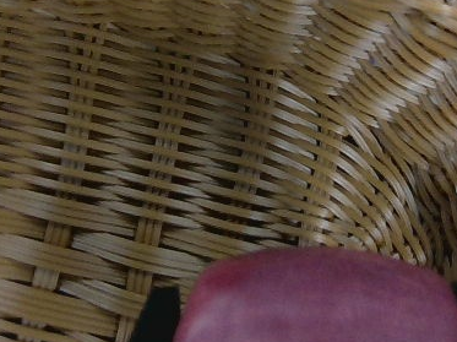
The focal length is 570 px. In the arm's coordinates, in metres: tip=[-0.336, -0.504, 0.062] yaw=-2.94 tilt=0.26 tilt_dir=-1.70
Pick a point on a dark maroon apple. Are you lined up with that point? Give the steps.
Dark maroon apple: pixel (311, 323)
Spot straight below the gripper: (313, 308)
Gap right in the image ≈ -0.005 m
Gap up in the image ≈ 0.004 m
Image right, in the arm's axes = (cos(yaw), sin(yaw)) = (cos(-2.94), sin(-2.94)) = (-0.980, -0.200)
Image up, in the arm's axes = (-sin(yaw), cos(yaw)) = (0.200, -0.980)
Move = gap right × image right + gap up × image up = -0.005 × (-0.980, -0.200) + 0.004 × (0.200, -0.980) = (0.006, -0.003) m
Target = tip + move = (-0.336, -0.504) + (0.006, -0.003) = (-0.330, -0.507) m
Length of the move = √(0.006² + (-0.003)²) = 0.007 m
Lined up (within 0.02 m)? 0.007 < 0.02, so yes
